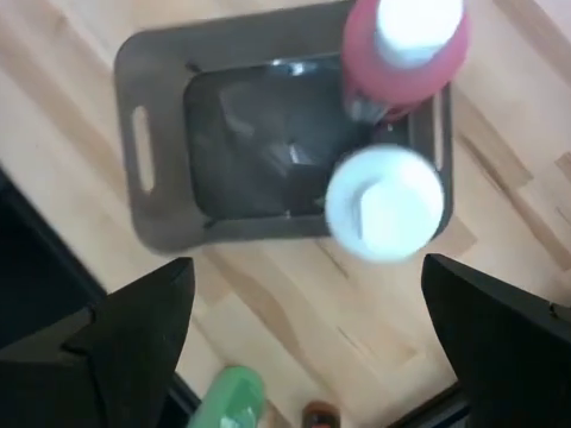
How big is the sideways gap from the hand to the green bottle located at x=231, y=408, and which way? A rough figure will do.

left 49 mm

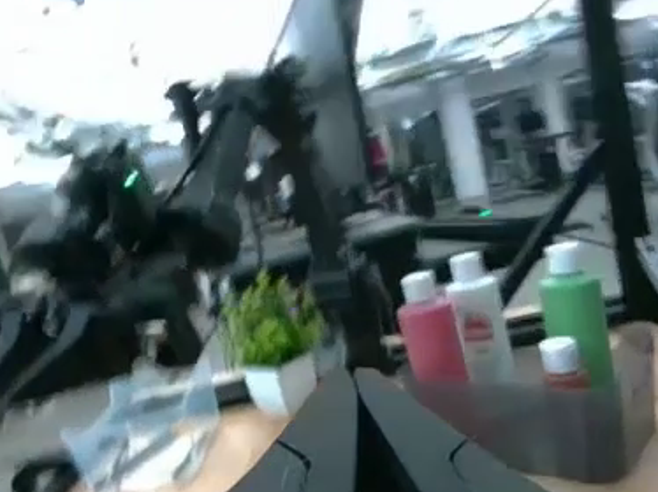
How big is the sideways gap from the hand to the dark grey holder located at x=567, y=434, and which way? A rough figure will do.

right 191 mm

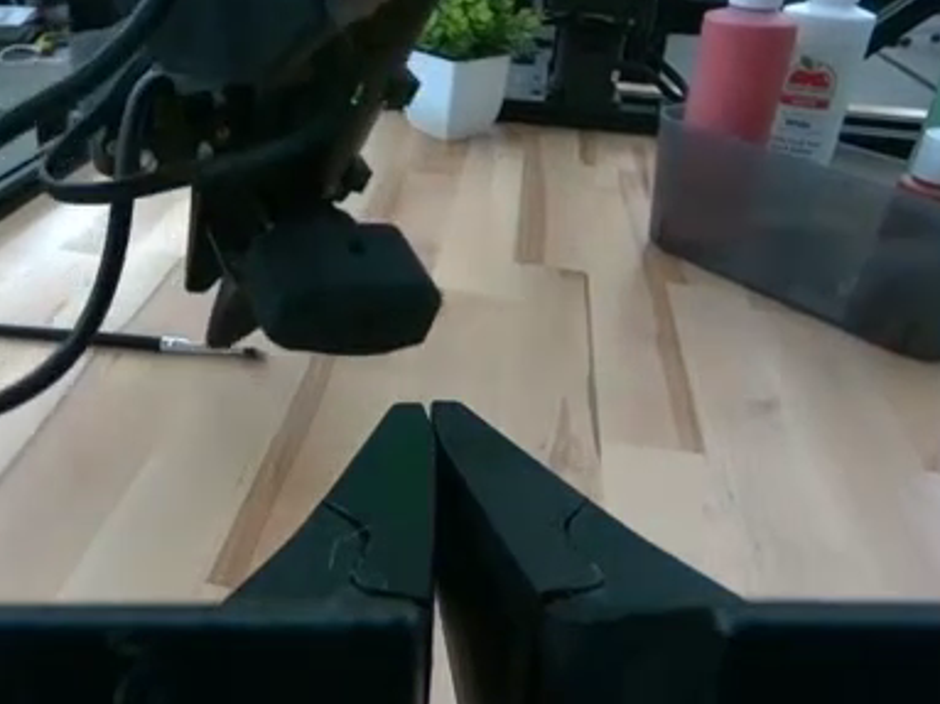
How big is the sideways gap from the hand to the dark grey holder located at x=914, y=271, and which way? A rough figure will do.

right 260 mm

